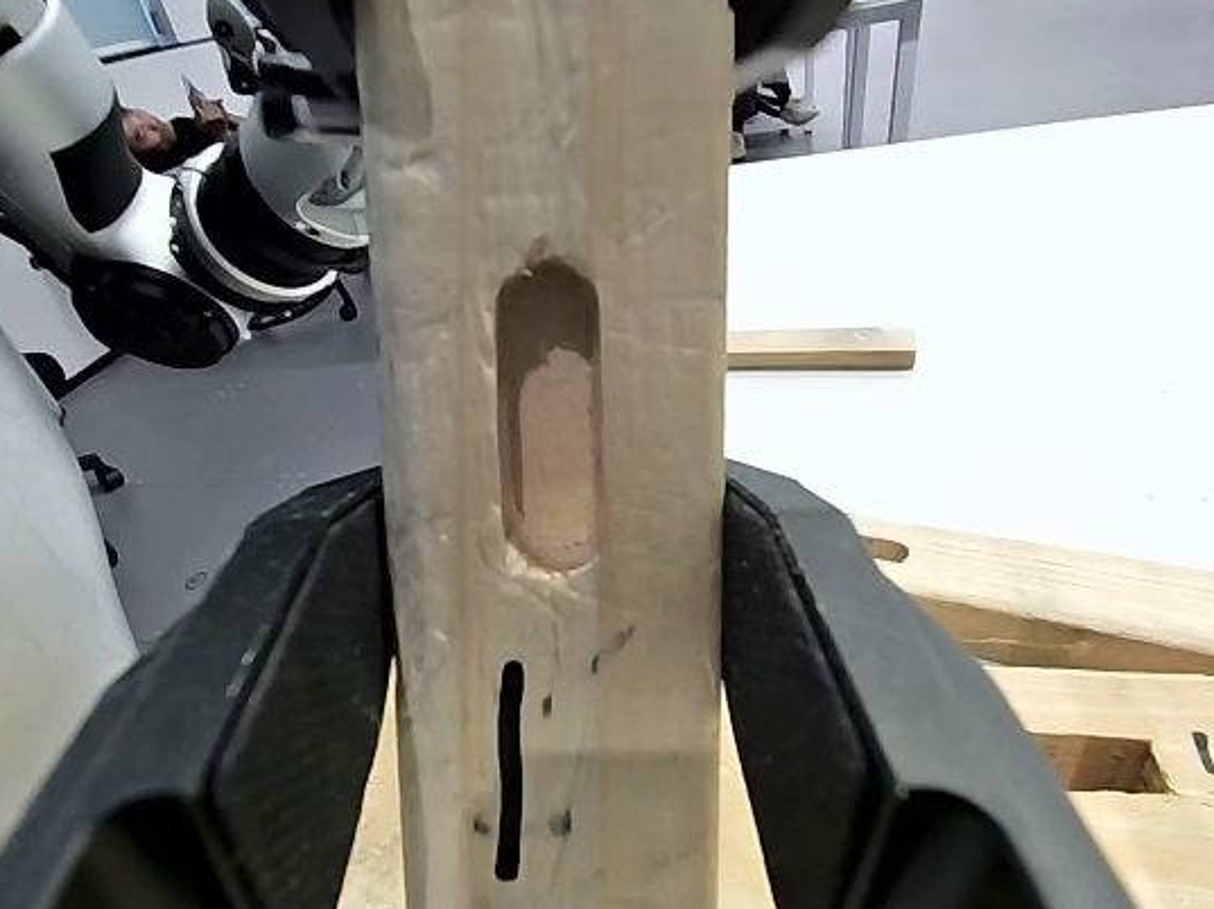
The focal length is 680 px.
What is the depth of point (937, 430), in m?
0.301
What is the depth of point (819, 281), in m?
0.443
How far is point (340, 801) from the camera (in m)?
0.070
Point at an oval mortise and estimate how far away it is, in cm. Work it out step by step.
Position in the image: (552, 414)
Edge pixels: (548, 261), (548, 570)
Apparent size = 570 - 261 = 309 px
Real size ≈ 3.6 cm
Depth = focal length × real size / apparent size = 680 × 3.6 / 309 = 7.9 cm
